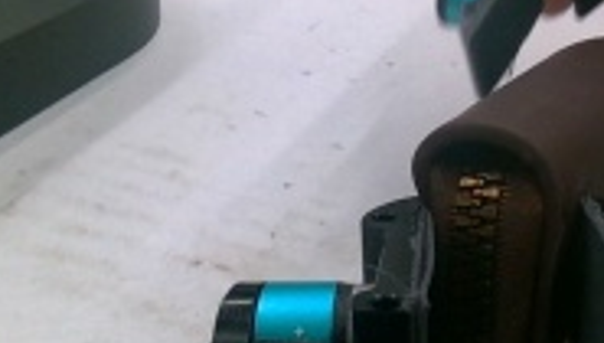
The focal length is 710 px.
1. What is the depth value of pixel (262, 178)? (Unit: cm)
24.3
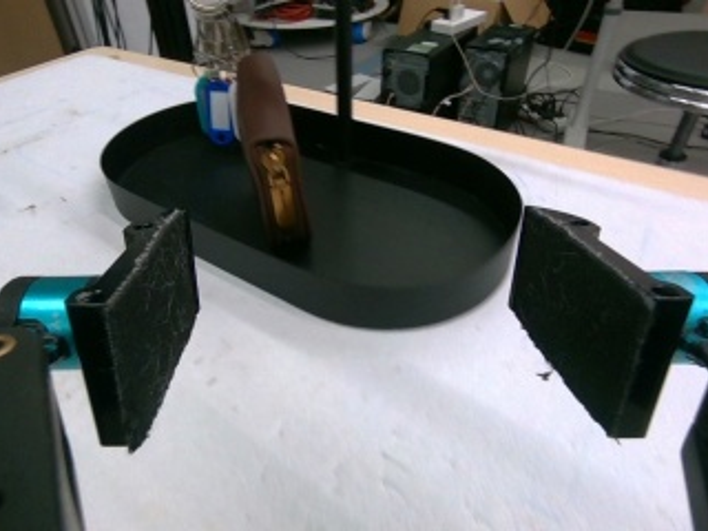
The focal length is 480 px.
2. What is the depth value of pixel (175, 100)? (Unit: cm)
47.5
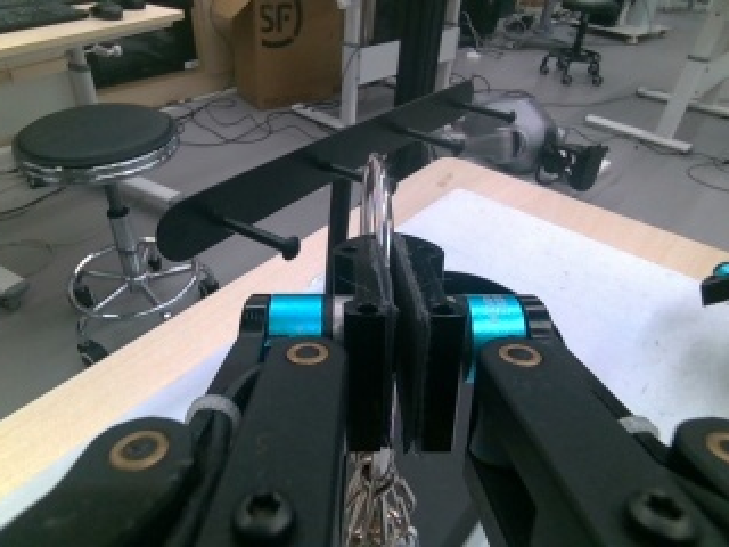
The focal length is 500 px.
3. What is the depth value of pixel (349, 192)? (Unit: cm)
27.6
